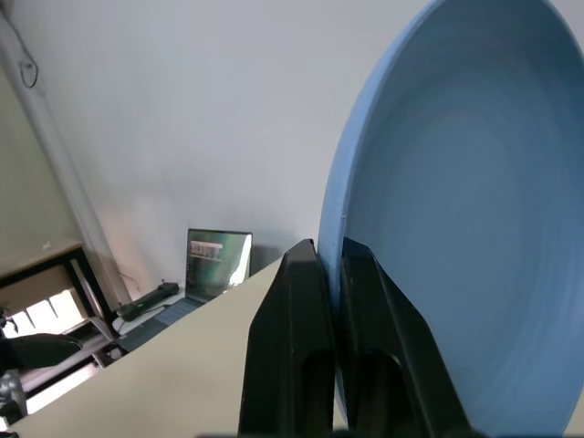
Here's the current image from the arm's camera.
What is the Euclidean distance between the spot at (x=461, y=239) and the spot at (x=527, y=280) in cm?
5.6 cm
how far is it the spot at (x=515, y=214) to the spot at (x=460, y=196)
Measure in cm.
4.3 cm
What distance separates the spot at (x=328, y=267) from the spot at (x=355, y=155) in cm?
2.5 cm
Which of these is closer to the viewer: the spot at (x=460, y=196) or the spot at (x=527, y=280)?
the spot at (x=460, y=196)
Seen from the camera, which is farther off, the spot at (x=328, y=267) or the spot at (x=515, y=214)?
the spot at (x=515, y=214)
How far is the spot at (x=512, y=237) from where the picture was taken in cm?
16.9 cm
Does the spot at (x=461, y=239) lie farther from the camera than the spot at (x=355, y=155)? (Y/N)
Y
